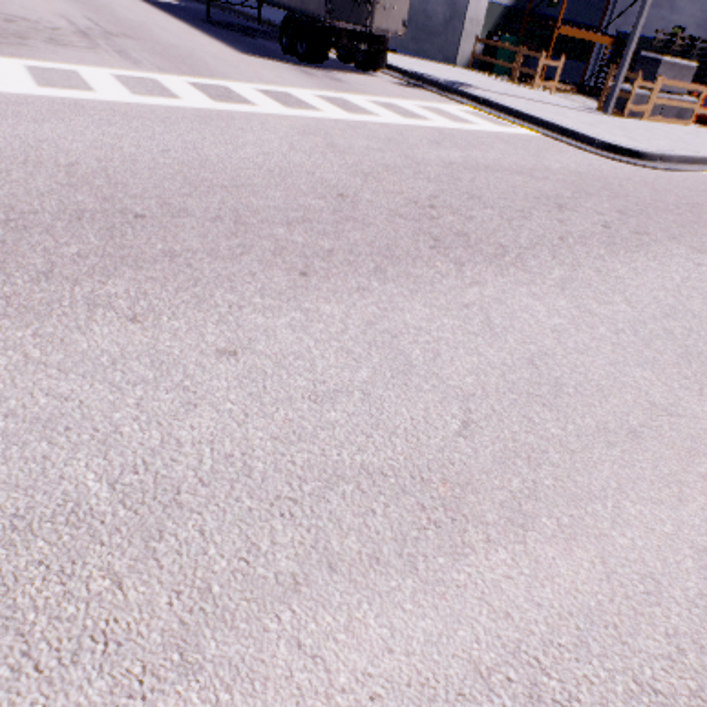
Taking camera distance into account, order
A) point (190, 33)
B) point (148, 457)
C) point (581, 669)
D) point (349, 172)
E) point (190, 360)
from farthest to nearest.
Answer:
point (190, 33) → point (349, 172) → point (190, 360) → point (148, 457) → point (581, 669)

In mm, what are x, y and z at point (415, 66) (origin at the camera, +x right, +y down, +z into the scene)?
(2258, -9925, 21162)

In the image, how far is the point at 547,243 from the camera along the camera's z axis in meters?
7.18

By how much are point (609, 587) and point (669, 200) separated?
32.6 ft

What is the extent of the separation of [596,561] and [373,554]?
3.77 feet

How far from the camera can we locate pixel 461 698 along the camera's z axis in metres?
2.13

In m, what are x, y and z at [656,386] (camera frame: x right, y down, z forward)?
(2.41, 0.27, 4.48)

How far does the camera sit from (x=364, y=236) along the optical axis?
20.9 ft

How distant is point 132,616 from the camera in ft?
7.44

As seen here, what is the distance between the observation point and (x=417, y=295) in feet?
17.3

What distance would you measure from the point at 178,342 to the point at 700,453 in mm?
3600

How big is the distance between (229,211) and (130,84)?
21.2 ft

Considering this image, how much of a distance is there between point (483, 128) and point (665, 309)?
926 cm

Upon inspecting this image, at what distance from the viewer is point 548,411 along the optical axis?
3944 millimetres

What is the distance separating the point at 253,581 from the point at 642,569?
1.93 m

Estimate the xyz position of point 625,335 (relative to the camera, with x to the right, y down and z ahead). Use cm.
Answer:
(250, -15, 523)

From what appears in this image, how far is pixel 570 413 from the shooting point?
3.96 m

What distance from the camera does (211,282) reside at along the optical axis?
4.88 m

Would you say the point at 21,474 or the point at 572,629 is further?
the point at 21,474

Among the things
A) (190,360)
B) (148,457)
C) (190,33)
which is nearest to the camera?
(148,457)

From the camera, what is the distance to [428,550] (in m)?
2.74

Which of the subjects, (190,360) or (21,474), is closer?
(21,474)

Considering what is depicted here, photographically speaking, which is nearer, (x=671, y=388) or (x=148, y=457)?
(x=148, y=457)
